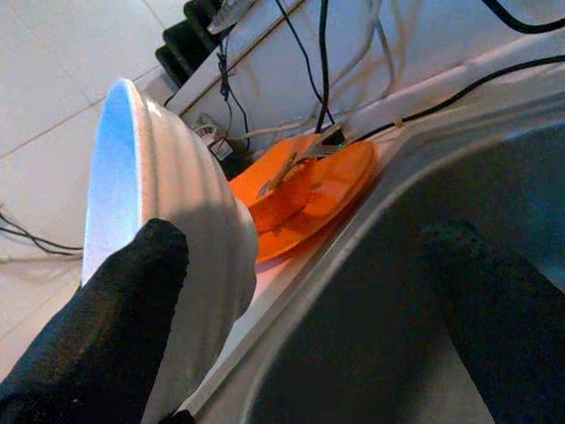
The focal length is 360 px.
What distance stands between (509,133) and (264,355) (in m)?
0.271

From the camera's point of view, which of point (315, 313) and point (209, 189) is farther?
point (315, 313)

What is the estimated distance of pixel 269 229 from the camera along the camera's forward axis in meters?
0.427

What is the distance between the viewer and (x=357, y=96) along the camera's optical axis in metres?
0.486

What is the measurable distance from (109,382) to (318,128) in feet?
1.528

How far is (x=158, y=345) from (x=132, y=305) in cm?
1.4

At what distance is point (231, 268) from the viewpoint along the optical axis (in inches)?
5.41

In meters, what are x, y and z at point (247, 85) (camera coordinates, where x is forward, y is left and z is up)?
(0.623, 0.058, 0.213)

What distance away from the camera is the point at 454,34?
36.0cm

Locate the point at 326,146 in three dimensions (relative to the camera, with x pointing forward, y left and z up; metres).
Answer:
(0.394, -0.050, 0.067)

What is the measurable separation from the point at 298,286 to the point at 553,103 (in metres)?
0.259

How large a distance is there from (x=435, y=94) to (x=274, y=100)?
274 millimetres

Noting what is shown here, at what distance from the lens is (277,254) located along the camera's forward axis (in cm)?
35.2

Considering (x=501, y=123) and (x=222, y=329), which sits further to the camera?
(x=501, y=123)

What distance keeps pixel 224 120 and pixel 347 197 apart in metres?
0.472

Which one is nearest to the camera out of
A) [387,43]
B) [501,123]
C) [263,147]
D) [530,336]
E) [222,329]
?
[530,336]

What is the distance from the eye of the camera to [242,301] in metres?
0.150

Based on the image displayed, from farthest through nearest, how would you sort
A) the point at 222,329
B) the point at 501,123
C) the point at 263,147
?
the point at 263,147, the point at 501,123, the point at 222,329

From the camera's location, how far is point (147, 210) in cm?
10.6

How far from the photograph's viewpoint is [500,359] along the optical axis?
68 mm

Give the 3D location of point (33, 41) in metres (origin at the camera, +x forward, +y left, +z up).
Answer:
(0.683, 0.476, 0.317)

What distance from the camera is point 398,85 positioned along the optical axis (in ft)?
1.447

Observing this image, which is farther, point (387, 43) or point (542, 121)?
point (387, 43)
